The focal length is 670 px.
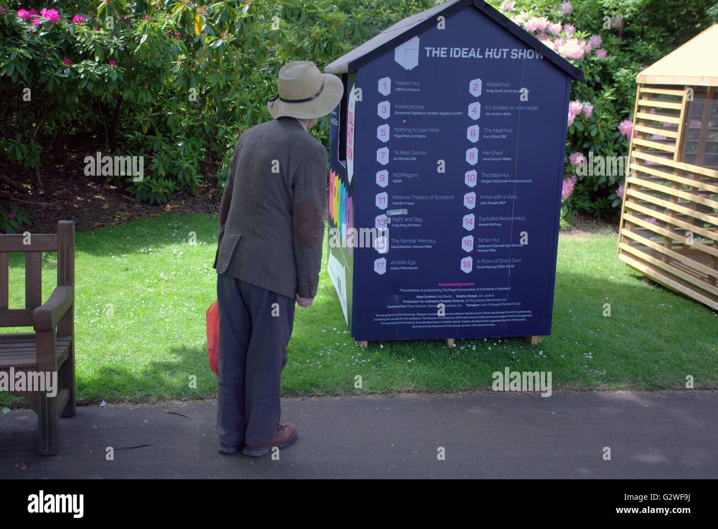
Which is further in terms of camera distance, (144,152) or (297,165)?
(144,152)

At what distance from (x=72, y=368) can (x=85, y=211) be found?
5958mm

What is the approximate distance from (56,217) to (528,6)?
7.77 metres

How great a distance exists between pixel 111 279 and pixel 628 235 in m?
5.95

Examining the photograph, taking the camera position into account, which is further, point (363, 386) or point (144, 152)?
point (144, 152)

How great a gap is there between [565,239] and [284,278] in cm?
702

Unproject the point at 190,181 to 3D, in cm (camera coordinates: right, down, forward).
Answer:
(-261, -128, 1034)

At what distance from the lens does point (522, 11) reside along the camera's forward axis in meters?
10.6

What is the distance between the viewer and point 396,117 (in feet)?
16.0

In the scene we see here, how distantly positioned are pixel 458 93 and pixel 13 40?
5967mm

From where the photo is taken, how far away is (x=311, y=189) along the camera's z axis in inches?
136

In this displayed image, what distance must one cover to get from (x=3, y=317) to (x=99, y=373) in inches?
38.2

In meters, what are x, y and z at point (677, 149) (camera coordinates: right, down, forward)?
(3.39, -1.22, 7.11)

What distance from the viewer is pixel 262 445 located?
3754 mm

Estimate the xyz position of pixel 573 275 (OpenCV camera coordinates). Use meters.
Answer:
(2.50, 0.13, 7.81)

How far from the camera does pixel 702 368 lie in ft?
17.3

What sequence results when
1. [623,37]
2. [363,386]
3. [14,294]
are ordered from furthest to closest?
[623,37] > [14,294] > [363,386]

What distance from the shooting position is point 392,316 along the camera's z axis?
17.2 feet

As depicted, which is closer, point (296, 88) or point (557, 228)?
point (296, 88)

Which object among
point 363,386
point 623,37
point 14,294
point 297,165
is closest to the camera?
point 297,165

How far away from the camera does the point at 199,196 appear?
1069cm

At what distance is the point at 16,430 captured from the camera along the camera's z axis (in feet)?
13.0

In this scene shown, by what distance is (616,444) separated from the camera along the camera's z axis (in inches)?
160
